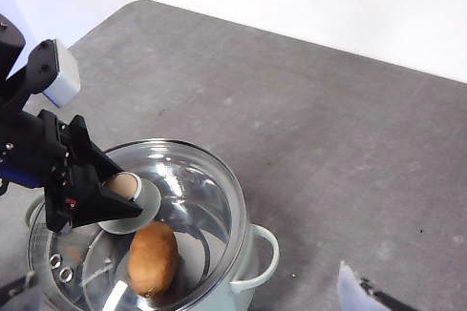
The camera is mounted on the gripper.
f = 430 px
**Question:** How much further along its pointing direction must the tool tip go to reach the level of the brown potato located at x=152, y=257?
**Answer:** 30.2 centimetres

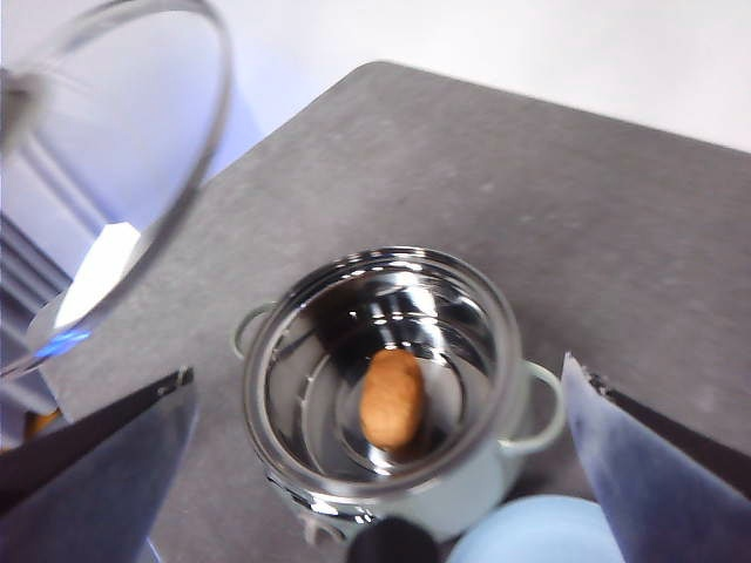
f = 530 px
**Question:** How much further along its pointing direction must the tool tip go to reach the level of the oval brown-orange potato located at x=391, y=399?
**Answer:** 26.2 centimetres

